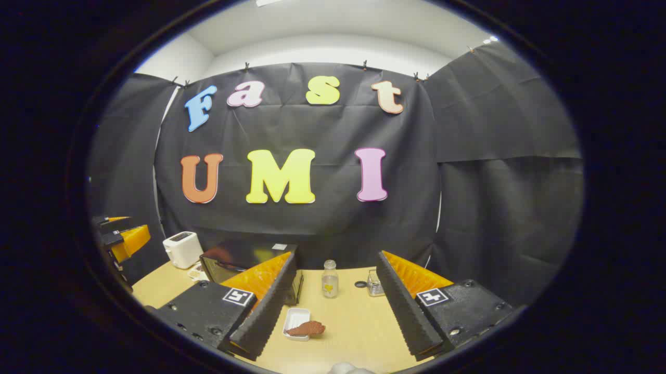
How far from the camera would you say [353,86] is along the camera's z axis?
820 millimetres

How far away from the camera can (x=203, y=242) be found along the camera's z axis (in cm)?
63.7

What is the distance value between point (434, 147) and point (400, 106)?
1.167ft

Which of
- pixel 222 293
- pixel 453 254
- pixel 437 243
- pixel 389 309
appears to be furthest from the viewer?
pixel 437 243

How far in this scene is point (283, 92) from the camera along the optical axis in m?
0.780

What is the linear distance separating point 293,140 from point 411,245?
3.106 ft

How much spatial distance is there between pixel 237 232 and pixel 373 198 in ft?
2.476

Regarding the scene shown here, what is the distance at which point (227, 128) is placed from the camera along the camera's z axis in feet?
2.458

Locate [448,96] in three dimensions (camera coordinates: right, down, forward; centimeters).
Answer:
(69.0, -64.8, 66.0)

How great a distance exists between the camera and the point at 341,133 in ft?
2.719

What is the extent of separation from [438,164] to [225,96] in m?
1.433

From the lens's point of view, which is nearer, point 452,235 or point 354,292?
point 354,292

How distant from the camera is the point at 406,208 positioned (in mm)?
858

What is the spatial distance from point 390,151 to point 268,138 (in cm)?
65.2

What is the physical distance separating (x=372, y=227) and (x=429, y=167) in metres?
0.520

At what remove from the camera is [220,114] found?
73.2cm

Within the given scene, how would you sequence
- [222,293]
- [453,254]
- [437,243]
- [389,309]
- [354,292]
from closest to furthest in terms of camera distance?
[222,293] < [389,309] < [354,292] < [453,254] < [437,243]

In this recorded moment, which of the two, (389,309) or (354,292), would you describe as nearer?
(389,309)

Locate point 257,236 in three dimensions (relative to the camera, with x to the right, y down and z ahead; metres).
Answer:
(-0.401, 0.274, 0.796)

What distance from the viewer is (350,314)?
1.363 ft

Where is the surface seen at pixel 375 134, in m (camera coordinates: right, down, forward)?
(0.234, -0.351, 0.843)

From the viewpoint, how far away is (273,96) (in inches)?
30.59

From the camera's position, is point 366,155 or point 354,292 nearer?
point 354,292
